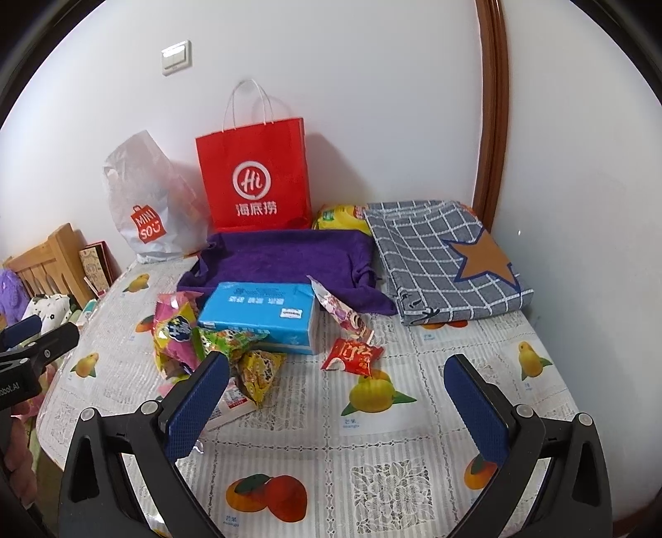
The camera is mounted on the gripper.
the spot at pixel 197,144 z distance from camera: 0.416 meters.
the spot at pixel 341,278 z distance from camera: 0.446 meters.
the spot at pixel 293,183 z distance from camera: 0.483 meters.
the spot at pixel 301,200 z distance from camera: 0.504 meters.
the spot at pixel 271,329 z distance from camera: 0.296 meters.
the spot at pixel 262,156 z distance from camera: 0.447 meters.
